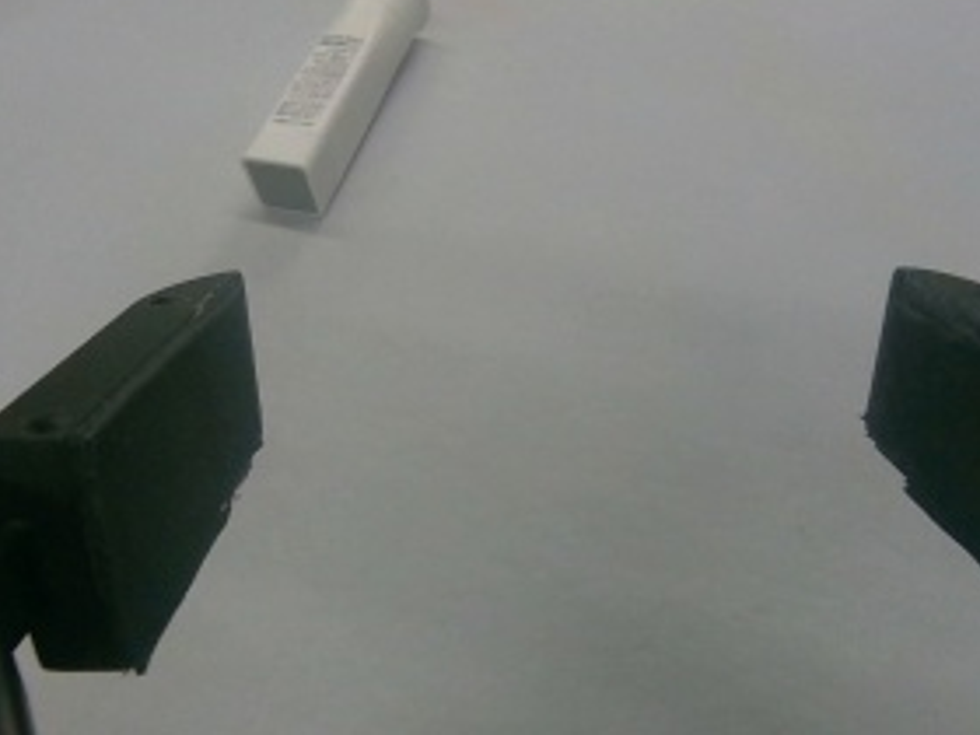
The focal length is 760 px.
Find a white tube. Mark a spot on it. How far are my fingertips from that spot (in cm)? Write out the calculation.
Where the fingertips would meet: at (569, 358), depth ≈ 11.2 cm
White tube: at (295, 159), depth ≈ 19.5 cm
Forward = object depth − fingertip depth = 19.5 − 11.2 = 8.3 cm
Right of the fingertips ≈ -6.4 cm
Down from the fingertips ≈ -4.6 cm
Total distance = √(forward² + right² + down²) = √(8.3² + (-6.4)² + (-4.6)²) = 11.4 cm
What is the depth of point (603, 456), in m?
0.163
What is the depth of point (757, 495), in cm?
15.7
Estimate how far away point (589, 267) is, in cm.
19.5
